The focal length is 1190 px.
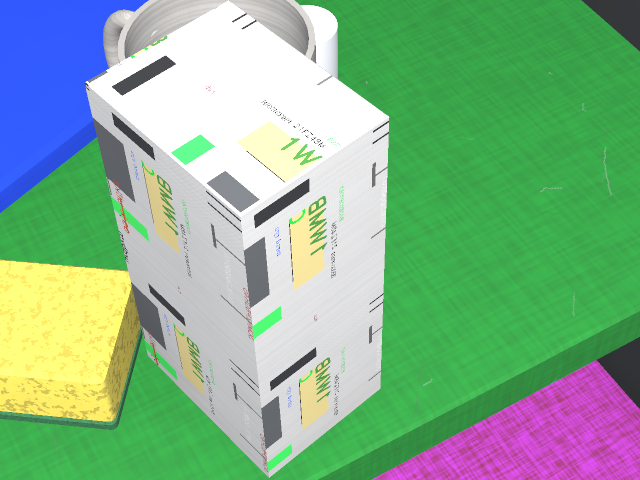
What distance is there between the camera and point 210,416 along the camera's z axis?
1.762ft

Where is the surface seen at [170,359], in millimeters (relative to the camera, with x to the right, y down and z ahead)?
(-67, 54, 537)

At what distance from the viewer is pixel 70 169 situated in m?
0.64

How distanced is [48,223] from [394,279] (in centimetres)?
18.2

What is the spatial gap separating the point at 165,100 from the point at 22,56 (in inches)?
12.07

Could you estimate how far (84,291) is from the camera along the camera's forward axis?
0.54 metres

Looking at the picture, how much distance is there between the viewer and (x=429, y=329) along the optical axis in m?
0.57

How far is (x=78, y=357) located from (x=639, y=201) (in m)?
0.30

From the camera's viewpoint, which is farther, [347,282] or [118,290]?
[118,290]

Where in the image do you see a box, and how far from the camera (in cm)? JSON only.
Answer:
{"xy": [249, 226], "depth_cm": 39.3}

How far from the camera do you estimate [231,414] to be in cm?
51.1

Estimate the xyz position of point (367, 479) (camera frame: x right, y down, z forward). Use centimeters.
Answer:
(2.2, 11.0, 54.8)

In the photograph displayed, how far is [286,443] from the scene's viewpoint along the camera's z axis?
511 millimetres

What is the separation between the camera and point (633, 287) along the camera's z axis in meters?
0.58

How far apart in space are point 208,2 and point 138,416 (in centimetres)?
20.3

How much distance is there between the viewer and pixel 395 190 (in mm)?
627

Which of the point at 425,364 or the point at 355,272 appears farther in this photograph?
the point at 425,364

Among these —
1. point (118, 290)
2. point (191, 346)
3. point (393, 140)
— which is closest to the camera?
point (191, 346)
